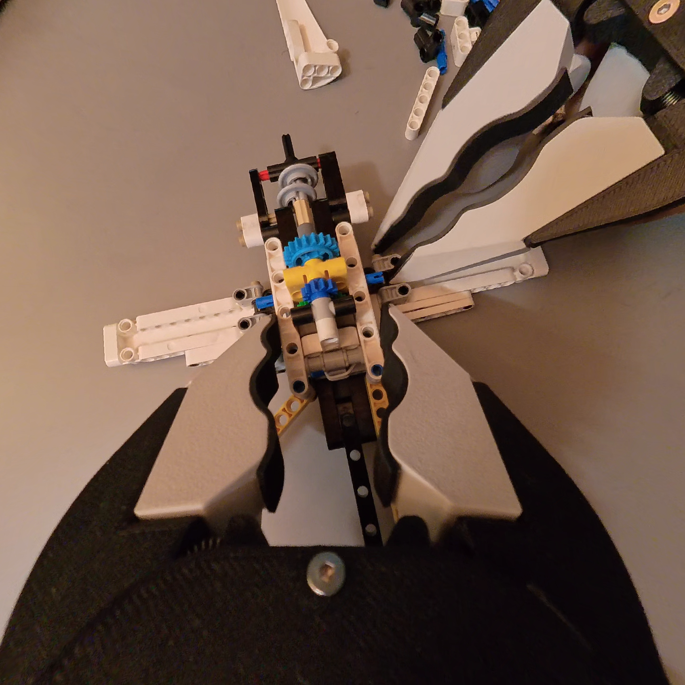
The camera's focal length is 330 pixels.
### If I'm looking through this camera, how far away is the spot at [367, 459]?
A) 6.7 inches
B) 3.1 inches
A) 6.7 inches

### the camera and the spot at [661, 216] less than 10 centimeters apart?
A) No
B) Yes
A) No

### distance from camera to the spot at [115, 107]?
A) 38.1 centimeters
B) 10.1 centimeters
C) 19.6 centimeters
C) 19.6 centimeters

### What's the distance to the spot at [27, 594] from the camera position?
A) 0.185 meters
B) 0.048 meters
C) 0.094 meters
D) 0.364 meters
B) 0.048 meters

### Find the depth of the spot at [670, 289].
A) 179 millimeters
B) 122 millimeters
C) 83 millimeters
A) 179 millimeters

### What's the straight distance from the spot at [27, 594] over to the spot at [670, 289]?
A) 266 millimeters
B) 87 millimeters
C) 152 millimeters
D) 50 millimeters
A) 266 millimeters

